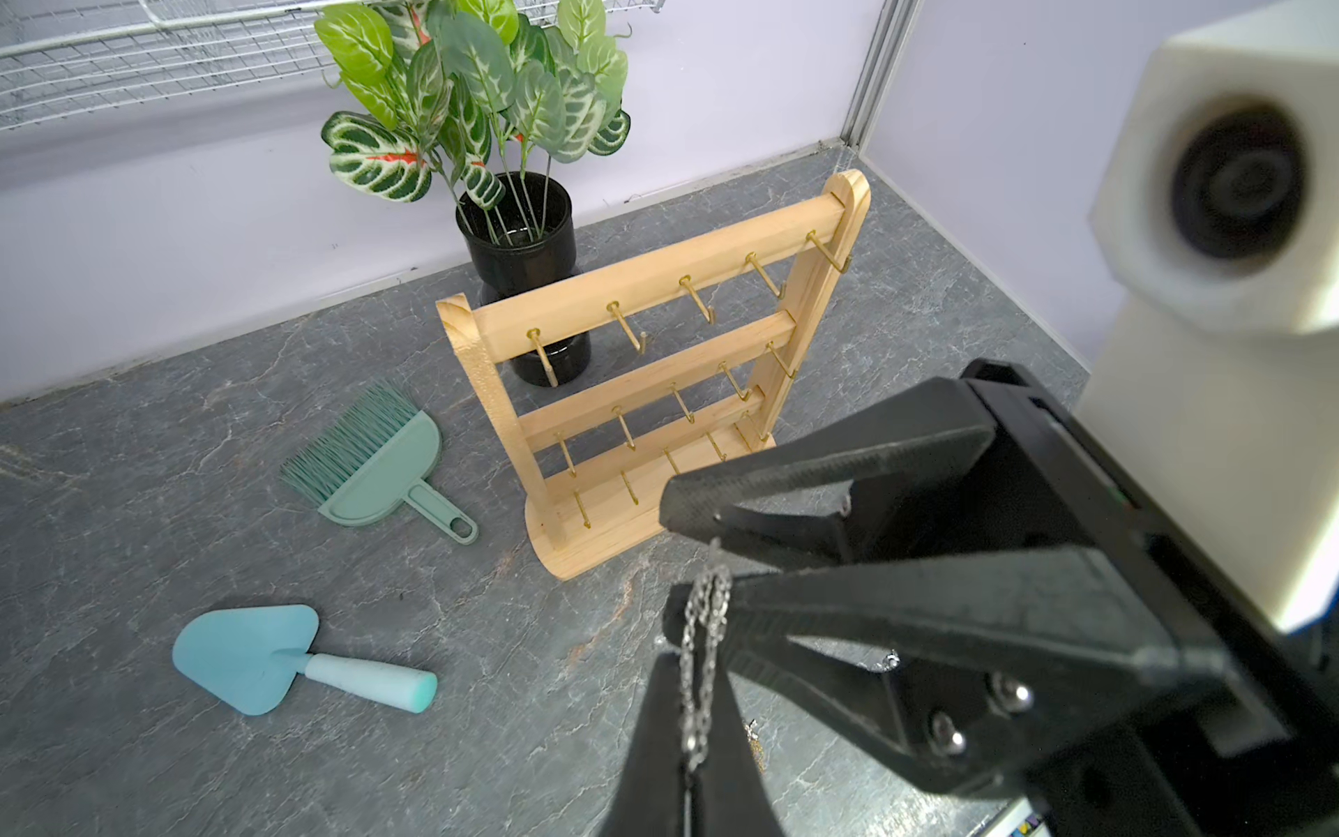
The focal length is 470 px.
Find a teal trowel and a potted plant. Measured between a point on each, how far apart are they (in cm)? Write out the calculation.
Teal trowel: at (239, 649), depth ≈ 36.9 cm
Potted plant: at (467, 79), depth ≈ 32.9 cm
Gap in the image plane ≈ 44.0 cm
Depth gap = 36.9 - 32.9 = 4.0 cm
Distance = √(gap in the image plane² + depth gap²) = √(44.0² + 4.0²) = 44.2 cm
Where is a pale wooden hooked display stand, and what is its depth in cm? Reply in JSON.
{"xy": [657, 277], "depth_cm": 23.4}
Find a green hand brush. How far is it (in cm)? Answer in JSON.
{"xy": [360, 472], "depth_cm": 45.0}
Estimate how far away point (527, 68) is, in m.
0.326
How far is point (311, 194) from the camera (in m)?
0.496
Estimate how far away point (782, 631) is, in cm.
8.4
